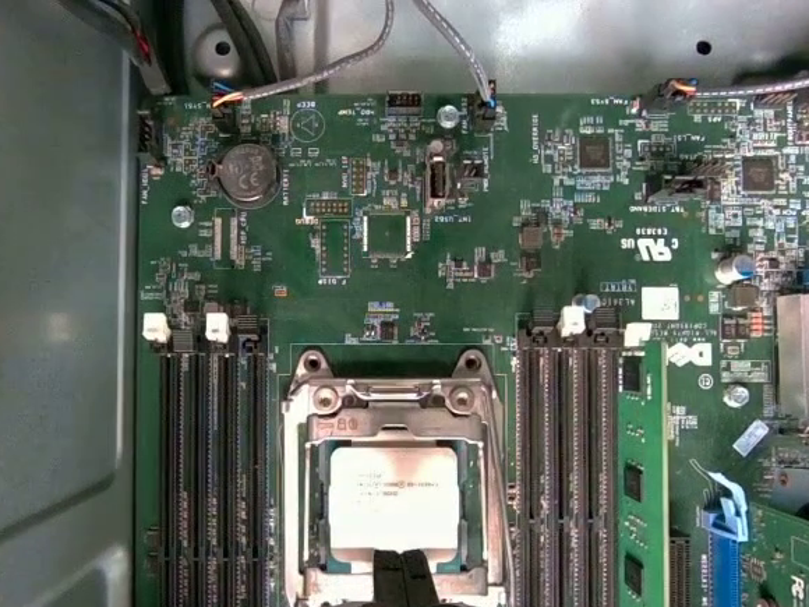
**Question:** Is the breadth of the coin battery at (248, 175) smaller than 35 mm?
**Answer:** Yes

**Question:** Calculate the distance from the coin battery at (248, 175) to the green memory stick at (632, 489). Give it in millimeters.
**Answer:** Best guess: 164 mm.

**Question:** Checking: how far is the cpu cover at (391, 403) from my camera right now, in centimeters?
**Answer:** Around 18.9 cm.

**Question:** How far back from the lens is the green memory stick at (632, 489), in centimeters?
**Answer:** Roughly 17.5 cm.

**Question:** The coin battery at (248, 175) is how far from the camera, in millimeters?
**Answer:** Approximately 190 mm.

